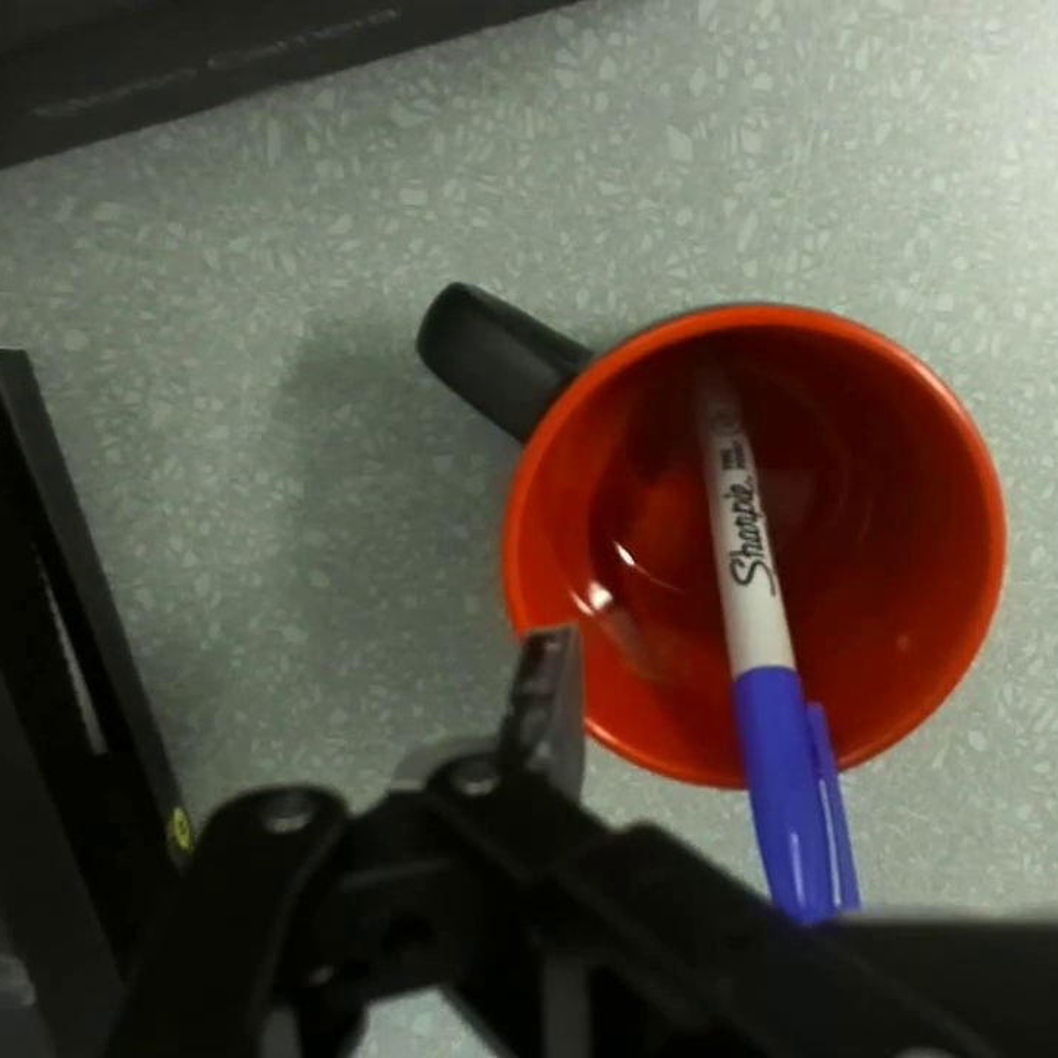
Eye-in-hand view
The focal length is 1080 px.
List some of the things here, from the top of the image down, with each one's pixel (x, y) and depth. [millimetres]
- red and black mug: [882, 497], 249 mm
- blue sharpie marker: [791, 767], 187 mm

